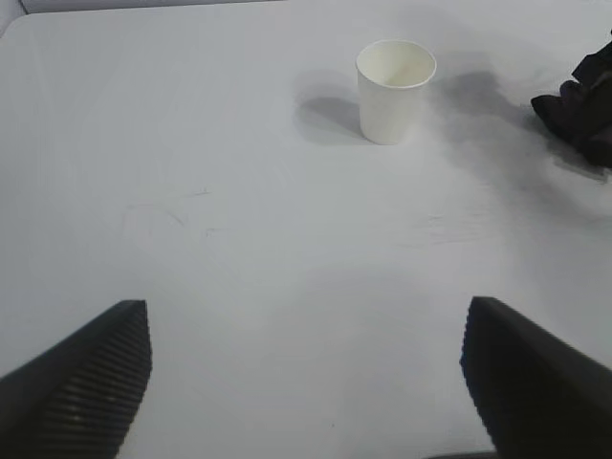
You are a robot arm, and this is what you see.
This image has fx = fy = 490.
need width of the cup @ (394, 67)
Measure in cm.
6.1 centimeters
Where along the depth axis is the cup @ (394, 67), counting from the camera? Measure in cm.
49.2 centimeters
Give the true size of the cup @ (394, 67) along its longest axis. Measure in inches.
3.9 inches
